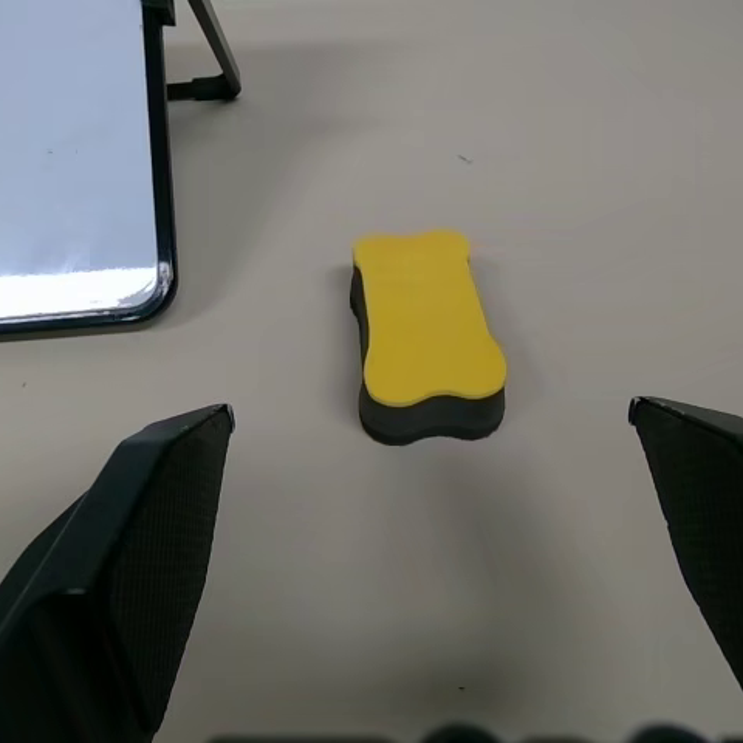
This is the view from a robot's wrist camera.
The distance between the lens and the eraser is 162 mm.
The eraser measures 34 mm across.
